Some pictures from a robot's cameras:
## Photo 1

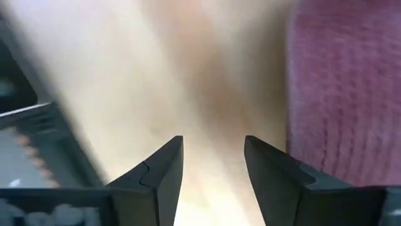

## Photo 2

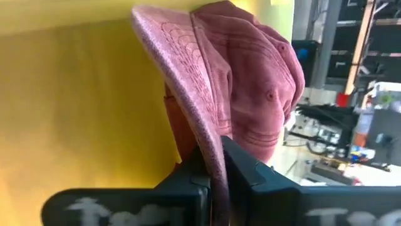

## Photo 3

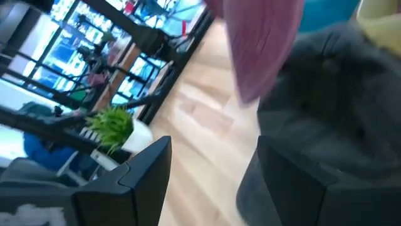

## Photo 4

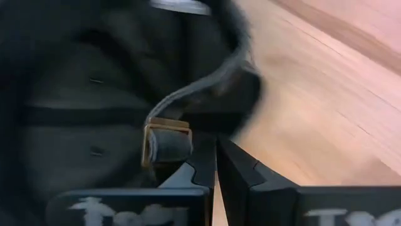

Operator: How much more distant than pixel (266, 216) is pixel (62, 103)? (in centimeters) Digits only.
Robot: 11.2
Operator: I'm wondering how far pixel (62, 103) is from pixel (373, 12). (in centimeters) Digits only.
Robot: 22.4
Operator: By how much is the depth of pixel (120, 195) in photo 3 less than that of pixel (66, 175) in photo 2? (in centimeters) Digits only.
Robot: 7.5
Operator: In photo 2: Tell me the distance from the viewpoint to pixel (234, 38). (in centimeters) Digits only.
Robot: 15.8
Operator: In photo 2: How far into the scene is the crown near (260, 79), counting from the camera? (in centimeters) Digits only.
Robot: 15.3
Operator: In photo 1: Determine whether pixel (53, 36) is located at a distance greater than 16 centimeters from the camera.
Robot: no
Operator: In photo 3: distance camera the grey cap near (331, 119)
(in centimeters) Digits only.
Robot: 20.4
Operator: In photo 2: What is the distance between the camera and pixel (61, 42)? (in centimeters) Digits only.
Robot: 11.0
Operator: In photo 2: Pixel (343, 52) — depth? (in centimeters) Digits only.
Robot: 232.9
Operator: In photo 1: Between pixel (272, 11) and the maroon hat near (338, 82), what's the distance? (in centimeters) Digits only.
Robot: 5.1
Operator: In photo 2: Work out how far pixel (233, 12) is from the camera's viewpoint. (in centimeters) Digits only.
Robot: 17.0
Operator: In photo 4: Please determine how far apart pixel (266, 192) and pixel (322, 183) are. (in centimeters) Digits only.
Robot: 10.5
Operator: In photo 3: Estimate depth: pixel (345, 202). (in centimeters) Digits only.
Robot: 5.1
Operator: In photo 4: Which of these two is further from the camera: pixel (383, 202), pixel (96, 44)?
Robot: pixel (96, 44)
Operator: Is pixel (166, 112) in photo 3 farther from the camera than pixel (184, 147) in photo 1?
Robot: yes
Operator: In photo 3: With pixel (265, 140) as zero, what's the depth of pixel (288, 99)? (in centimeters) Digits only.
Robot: 14.9
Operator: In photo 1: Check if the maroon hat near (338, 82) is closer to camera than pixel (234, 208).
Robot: yes
